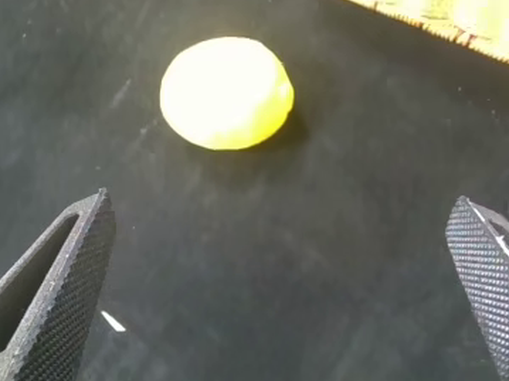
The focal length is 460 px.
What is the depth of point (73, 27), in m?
0.376
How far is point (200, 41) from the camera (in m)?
0.333
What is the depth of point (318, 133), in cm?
29.1
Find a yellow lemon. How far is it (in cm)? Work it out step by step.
Location: (226, 84)
Opposite edges: (160, 93), (292, 93)
Apparent size = 292 − 160 = 132 px
True size ≈ 7.9 cm
Distance from the camera = focal length × true size ÷ apparent size = 460 × 7.9 ÷ 132 = 27.5 cm
